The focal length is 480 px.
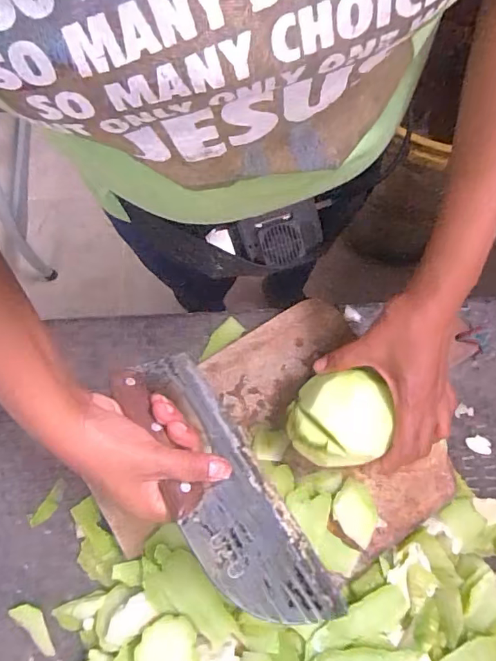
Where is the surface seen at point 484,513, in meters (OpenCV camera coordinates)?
(0.219, 0.170, 0.442)

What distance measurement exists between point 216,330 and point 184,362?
0.100 m

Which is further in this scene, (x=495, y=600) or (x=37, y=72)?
(x=495, y=600)

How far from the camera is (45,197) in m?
1.271

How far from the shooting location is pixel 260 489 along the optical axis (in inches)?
14.20

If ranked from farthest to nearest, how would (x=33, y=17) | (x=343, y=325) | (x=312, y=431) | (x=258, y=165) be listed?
(x=343, y=325), (x=312, y=431), (x=258, y=165), (x=33, y=17)

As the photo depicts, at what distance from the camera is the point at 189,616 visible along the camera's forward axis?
0.392 meters

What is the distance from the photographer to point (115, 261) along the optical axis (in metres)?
1.266

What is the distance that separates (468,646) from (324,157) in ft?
1.356

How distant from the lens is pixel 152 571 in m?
0.402

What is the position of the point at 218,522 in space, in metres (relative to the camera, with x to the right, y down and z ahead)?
(-0.021, 0.133, 0.329)

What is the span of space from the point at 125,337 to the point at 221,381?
12.5 cm

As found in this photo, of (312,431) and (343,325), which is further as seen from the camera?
(343,325)

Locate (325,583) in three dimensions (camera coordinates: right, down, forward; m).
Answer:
(0.054, 0.174, 0.328)

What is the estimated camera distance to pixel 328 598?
0.322m

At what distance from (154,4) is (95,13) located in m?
0.018

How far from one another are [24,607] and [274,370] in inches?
12.21

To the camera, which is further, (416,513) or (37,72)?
(416,513)

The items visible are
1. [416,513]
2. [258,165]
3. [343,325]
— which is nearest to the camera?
[258,165]

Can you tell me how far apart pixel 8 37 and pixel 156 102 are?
5.0 cm

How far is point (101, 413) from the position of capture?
1.030ft

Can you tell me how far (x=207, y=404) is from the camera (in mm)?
395

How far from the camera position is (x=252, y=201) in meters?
0.337
